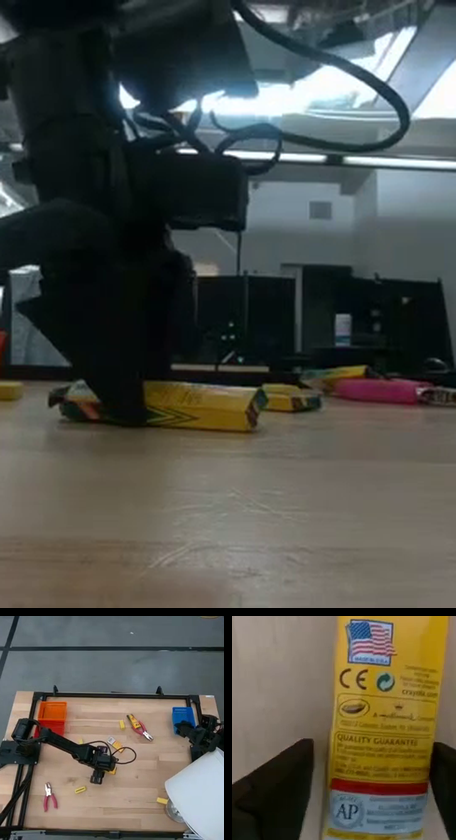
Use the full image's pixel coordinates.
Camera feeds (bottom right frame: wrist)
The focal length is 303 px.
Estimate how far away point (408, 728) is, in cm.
9.7
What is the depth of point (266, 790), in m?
0.068
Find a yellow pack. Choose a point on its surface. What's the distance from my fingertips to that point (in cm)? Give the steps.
Where the fingertips would meet: pixel (370, 753), depth: about 11.0 cm
Yellow pack: pixel (388, 697), depth: about 9.5 cm
Forward = object depth - fingertip depth = 9.5 - 11.0 = -1.5 cm
Right of the fingertips: about 0.4 cm
Down from the fingertips: about -2.0 cm
Distance = sqrt(forward^2 + right^2 + down^2) = sqrt((-1.5)^2 + 0.4^2 + (-2.0)^2) = 2.5 cm
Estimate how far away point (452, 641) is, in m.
0.107
